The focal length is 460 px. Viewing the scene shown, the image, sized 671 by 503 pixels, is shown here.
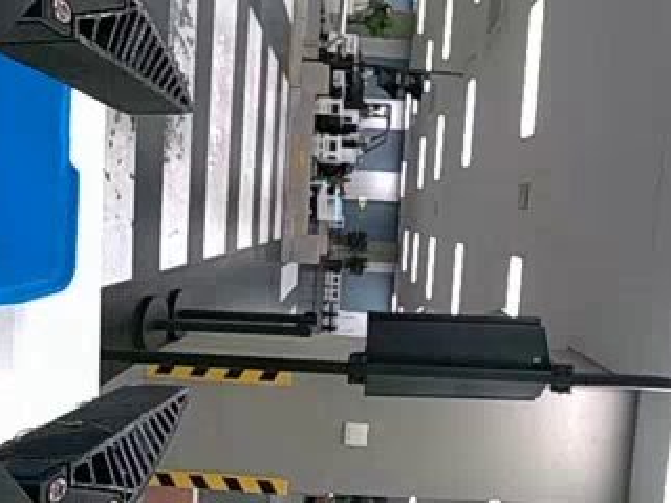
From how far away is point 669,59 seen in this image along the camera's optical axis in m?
2.188

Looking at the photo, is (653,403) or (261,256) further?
(261,256)

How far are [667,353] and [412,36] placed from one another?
34.849ft

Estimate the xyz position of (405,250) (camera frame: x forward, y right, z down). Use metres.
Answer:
(10.783, 1.688, -0.024)

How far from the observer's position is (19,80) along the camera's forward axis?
42.9 centimetres

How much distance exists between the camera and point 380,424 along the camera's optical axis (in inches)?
92.29

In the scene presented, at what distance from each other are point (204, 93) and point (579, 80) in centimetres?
260.8

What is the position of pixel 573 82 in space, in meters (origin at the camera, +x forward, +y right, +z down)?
(3.199, 1.738, -1.235)

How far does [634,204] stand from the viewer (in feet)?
7.922

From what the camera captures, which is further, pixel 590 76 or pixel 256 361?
pixel 590 76

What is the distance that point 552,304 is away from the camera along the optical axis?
333.4 centimetres

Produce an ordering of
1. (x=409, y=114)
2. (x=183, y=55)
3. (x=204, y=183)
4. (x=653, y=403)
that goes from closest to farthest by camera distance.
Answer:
(x=653, y=403) → (x=183, y=55) → (x=204, y=183) → (x=409, y=114)

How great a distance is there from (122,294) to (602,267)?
2696mm

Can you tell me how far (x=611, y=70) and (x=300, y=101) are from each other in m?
4.830

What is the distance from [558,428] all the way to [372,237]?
9311 millimetres

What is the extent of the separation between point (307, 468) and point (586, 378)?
1466mm

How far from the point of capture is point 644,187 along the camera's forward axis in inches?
92.15

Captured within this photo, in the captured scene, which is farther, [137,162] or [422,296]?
[422,296]

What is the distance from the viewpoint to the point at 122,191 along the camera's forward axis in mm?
2113

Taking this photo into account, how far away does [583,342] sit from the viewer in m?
2.857

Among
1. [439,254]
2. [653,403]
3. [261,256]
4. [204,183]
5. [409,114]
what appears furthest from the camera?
[409,114]

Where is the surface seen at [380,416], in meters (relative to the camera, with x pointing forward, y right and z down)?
(2.343, 0.236, 0.854)

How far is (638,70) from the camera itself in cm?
243.8
